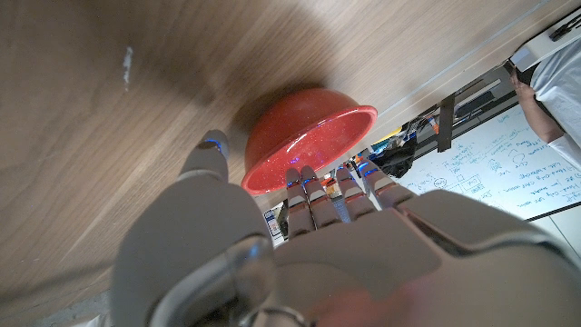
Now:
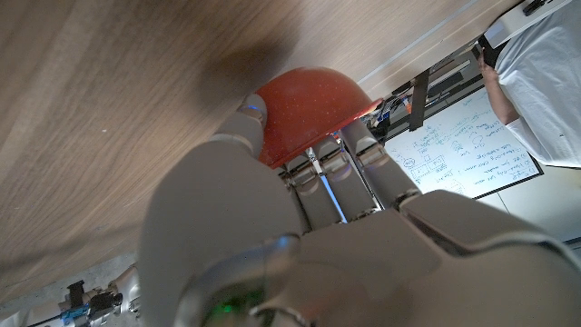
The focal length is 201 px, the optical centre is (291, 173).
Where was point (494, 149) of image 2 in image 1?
[540, 168]
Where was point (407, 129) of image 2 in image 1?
[435, 148]
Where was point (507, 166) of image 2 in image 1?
[559, 187]
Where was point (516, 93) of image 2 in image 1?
[557, 109]
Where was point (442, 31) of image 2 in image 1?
[464, 63]
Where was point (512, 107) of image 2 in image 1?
[555, 124]
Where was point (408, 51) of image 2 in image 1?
[431, 82]
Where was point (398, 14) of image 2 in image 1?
[419, 59]
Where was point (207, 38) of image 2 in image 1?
[270, 98]
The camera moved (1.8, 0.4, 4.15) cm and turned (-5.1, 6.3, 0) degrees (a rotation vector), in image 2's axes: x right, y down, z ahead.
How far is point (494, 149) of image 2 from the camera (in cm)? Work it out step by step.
In image 1: (540, 168)
Lens distortion: small
With the camera's turn undone = (540, 168) rotated by (5.1, -6.3, 0) degrees = (492, 152)
Shift in y = 152 - 149 = 3 px, too small to triangulate
Depth ~ 165.6 cm
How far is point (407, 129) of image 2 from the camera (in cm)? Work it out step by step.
In image 1: (435, 148)
Lens distortion: small
With the camera's turn undone = (435, 148) rotated by (5.1, -6.3, 0) degrees = (406, 132)
Shift in y = 132 - 129 = 3 px, too small to triangulate
Depth ~ 186.8 cm
